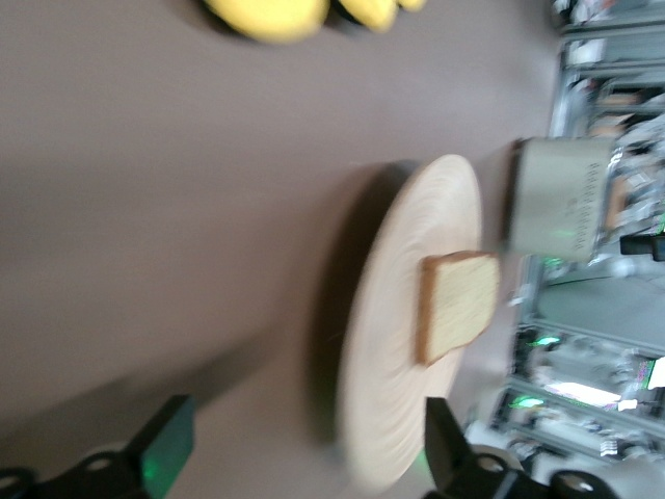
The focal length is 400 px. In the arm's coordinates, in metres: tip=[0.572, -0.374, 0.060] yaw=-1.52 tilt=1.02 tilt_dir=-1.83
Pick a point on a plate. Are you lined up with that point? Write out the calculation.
Plate: at (400, 343)
Where the gripper would land, going straight down: (201, 356)
Gap right in the image ≈ 0.193 m
Gap up in the image ≈ -0.090 m, after correcting for the viewing angle (in raw pixels, the point is above the landing spot)
Image right, in the arm's axes = (cos(yaw), sin(yaw)) = (cos(-1.52), sin(-1.52)) = (0.051, -0.999)
Image up, in the arm's axes = (-sin(yaw), cos(yaw)) = (0.999, 0.051)
Move = gap right * image right + gap up * image up = 0.193 * (0.051, -0.999) + (-0.090) * (0.999, 0.051) = (-0.080, -0.197) m
Target = tip + move = (0.572, -0.374) + (-0.080, -0.197) = (0.492, -0.571) m
Distance to move = sqrt((-0.080)^2 + (-0.197)^2) = 0.213 m
Lined up (within 0.02 m)? 0.213 >= 0.02, so no
